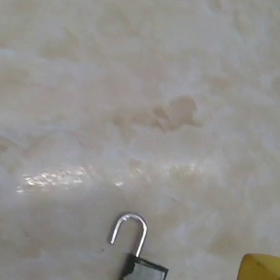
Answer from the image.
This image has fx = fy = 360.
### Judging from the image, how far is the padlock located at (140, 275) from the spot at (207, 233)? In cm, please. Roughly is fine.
Roughly 7 centimetres in a straight line.

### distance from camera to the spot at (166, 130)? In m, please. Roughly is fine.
Depth: 0.31 metres.

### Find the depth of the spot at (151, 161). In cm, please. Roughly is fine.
30 centimetres, roughly.

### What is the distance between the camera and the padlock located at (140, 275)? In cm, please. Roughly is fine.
28 centimetres, roughly.

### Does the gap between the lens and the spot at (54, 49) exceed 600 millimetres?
no

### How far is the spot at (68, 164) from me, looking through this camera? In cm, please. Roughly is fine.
27 centimetres.

